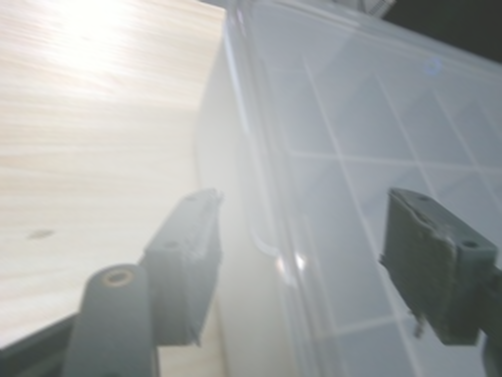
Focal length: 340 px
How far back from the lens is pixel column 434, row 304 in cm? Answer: 7.2 centimetres
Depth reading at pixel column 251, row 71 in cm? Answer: 13.1 centimetres
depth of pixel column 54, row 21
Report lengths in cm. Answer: 21.5 centimetres
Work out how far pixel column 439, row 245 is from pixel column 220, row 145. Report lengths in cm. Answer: 12.4 centimetres
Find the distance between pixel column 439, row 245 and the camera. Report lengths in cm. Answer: 7.0 centimetres
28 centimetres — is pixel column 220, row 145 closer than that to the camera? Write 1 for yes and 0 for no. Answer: 1
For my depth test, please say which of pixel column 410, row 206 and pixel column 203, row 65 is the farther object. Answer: pixel column 203, row 65
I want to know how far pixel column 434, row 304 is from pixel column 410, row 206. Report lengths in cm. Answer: 2.4 centimetres
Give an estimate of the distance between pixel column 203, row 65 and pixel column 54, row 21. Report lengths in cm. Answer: 9.3 centimetres
